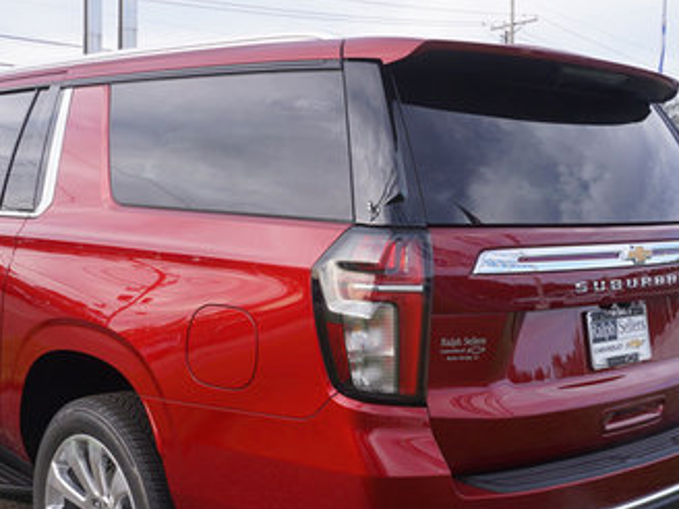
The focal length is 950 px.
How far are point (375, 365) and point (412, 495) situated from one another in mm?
315

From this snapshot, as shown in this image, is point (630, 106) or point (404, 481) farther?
point (630, 106)

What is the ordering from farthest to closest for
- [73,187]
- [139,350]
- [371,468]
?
[73,187] → [139,350] → [371,468]

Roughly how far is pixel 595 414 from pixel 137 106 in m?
1.68

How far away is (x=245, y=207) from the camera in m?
2.57

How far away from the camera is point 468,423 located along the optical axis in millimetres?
2297

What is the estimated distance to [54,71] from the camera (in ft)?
11.3

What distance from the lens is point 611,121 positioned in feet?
9.84

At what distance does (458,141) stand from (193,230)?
0.75 metres

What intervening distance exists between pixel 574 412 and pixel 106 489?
141 centimetres

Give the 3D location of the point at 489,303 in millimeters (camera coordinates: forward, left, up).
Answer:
(2343, -365, -121)

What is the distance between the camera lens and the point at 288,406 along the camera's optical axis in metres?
2.28

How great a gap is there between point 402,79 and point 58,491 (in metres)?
1.72

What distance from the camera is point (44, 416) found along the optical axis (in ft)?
10.7

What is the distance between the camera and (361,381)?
2.22 m

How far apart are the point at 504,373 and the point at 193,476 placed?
33.8 inches

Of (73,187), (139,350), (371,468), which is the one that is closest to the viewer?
(371,468)

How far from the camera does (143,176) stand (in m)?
2.91

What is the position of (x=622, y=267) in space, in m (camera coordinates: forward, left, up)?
(2.66, -0.77, -0.04)

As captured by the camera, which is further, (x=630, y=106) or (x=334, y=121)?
(x=630, y=106)

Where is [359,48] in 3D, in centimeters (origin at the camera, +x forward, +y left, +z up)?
(249, -5, 52)

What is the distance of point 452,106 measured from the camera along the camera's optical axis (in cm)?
254
